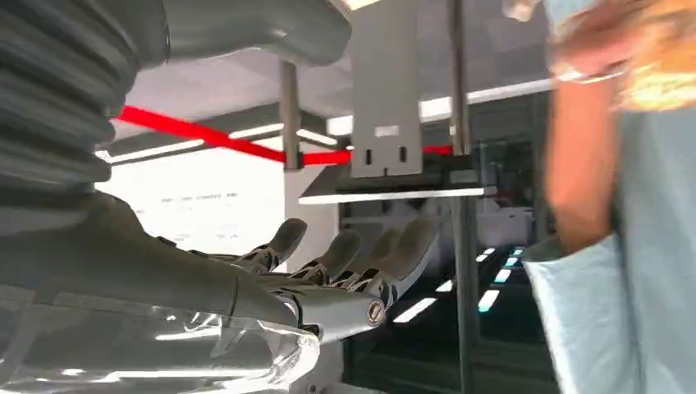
[request] the depth at the spot at pixel <235, 78>? Round it.
[reply] The spot at pixel <235, 78> is at a depth of 2.7 m.
[request] Estimate the distance between the camera and the spot at pixel <255, 110>. Round it.
[reply] The z-distance from the camera to the spot at pixel <255, 110> is 3.4 m.
[request] Tell me the distance from the viewpoint to the spot at pixel <403, 147>. Round it.
[reply] From the lens, the spot at pixel <403, 147> is about 1.0 m away.
[request] If I'm looking through this camera, how far away is the spot at pixel <405, 67>? Round it.
[reply] In this image, the depth of the spot at pixel <405, 67> is roughly 1.1 m.
[request] Estimate the distance between the camera and the spot at pixel <223, 190>. Round it.
[reply] The depth of the spot at pixel <223, 190> is 3.5 m.
[request] Can you tell how far the spot at pixel <236, 216> is from the camera? Round it.
[reply] Seen from the camera, the spot at pixel <236, 216> lies at a depth of 3.4 m.
[request] What distance is there between the spot at pixel <255, 110> and the spot at pixel <403, 147>? Round it.
[reply] The real-world distance between the spot at pixel <255, 110> and the spot at pixel <403, 147> is approximately 2.7 m.
[request] In this image, is the spot at pixel <144, 100> over 2 m away from the camera?
[reply] yep
